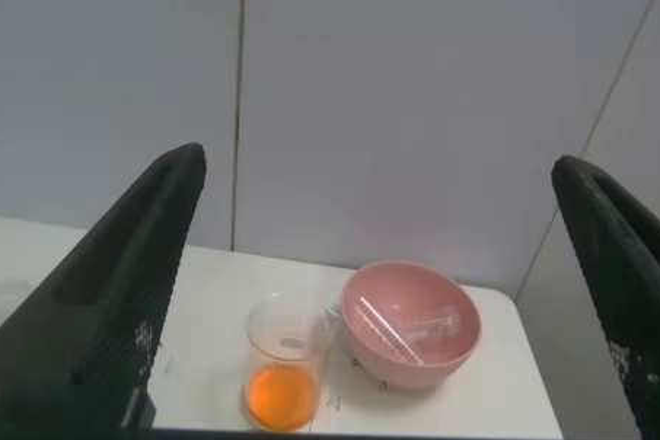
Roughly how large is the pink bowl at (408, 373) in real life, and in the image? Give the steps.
Real size ~ 14.6 cm
Edges: (341, 293), (468, 357)
Apparent size = sqrt((468 - 341)**2 + (357 - 293)**2) = 142 px
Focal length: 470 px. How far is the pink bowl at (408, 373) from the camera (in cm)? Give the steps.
Distance = focal length * real size / apparent size = 470 * 14.6 / 142 = 48.3 cm
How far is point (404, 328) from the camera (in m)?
0.553
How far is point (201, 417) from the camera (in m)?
0.438
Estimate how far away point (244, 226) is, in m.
0.622
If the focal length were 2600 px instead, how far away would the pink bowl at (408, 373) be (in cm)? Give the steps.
Distance = focal length * real size / apparent size = 2600 * 14.6 / 142 = 267.3 cm
